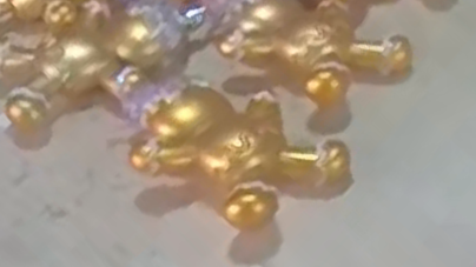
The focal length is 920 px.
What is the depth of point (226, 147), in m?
0.431
